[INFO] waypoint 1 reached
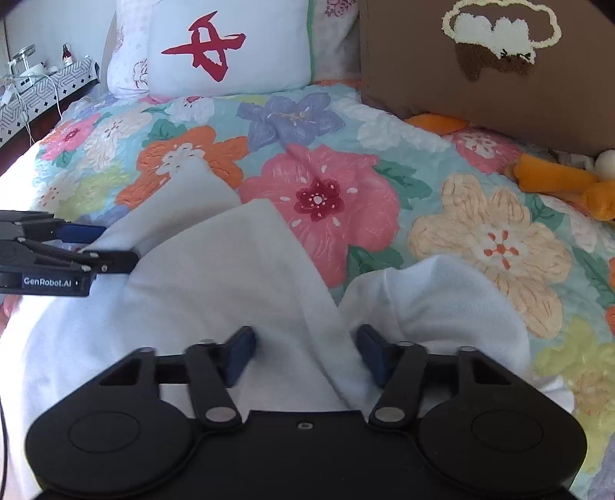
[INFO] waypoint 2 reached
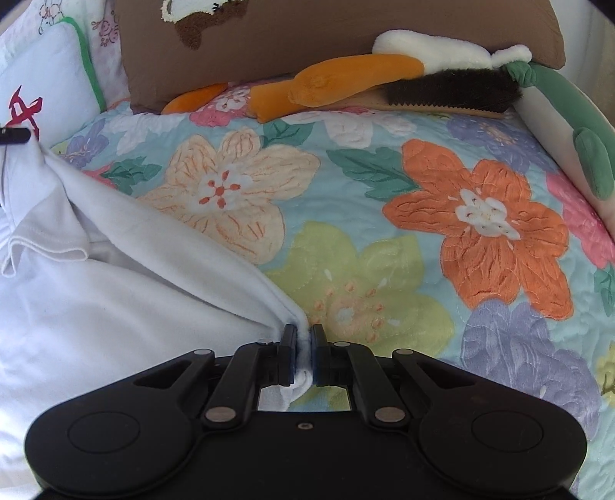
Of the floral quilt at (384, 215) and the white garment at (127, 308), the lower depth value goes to the white garment.
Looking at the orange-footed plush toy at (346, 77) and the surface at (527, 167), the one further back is the surface at (527, 167).
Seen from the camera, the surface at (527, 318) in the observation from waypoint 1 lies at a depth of 168 mm.
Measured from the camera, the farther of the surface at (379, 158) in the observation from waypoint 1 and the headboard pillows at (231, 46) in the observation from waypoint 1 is the headboard pillows at (231, 46) in the observation from waypoint 1.
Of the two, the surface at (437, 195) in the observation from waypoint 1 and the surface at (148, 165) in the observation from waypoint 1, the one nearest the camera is the surface at (437, 195) in the observation from waypoint 1.
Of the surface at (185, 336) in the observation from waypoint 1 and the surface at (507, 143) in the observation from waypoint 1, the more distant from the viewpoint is the surface at (507, 143) in the observation from waypoint 1.
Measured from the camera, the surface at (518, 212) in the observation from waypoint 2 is 188 mm away.
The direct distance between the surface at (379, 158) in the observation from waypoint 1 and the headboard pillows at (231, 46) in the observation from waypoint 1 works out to 300 mm.
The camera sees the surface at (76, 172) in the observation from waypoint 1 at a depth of 332 mm.
